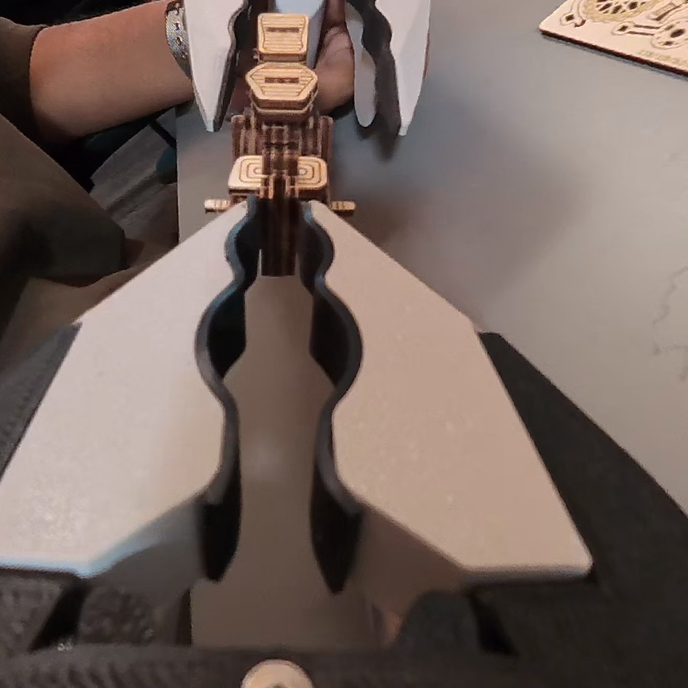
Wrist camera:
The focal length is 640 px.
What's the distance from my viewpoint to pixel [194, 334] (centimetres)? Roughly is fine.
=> 9 cm
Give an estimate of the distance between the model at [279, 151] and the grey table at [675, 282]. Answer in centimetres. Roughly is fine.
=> 12 cm
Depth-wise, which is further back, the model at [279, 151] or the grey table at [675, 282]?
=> the grey table
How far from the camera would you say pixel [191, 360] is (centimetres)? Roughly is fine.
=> 9 cm
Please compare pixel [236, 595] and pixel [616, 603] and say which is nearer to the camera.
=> pixel [616, 603]
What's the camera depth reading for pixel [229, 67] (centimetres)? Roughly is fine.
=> 20 cm
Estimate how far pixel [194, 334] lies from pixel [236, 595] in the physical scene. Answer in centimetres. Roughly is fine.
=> 14 cm
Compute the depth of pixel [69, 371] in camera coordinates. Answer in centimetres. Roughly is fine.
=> 8 cm
